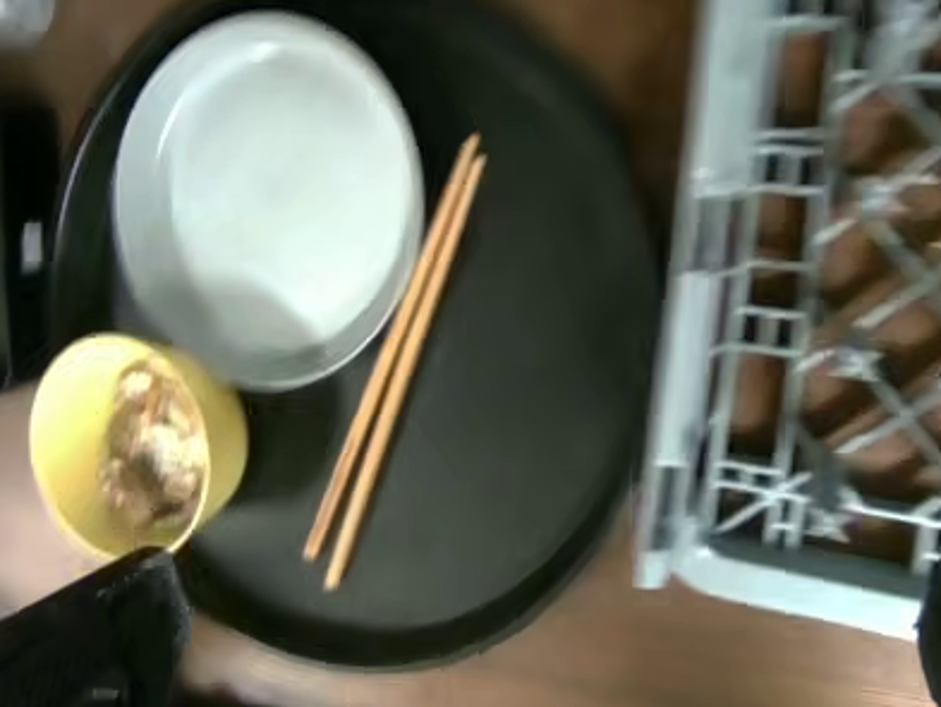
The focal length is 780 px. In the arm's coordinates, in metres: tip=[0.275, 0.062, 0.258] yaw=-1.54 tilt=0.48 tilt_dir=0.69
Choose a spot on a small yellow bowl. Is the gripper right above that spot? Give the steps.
Small yellow bowl: at (61, 442)
Spot straight below the gripper: (714, 377)
Gap right in the image ≈ -0.363 m
Gap up in the image ≈ -0.062 m
Image right, in the arm's axes = (cos(yaw), sin(yaw)) = (cos(-1.54), sin(-1.54)) = (0.031, -1.000)
Image up, in the arm's axes = (-sin(yaw), cos(yaw)) = (1.000, 0.031)
Move = gap right * image right + gap up * image up = -0.363 * (0.031, -1.000) + (-0.062) * (1.000, 0.031) = (-0.073, 0.361) m
Target = tip + move = (0.275, 0.062) + (-0.073, 0.361) = (0.202, 0.423) m
Length of the move = sqrt((-0.073)^2 + 0.361^2) = 0.368 m
Lined up (within 0.02 m)? 0.368 >= 0.02, so no
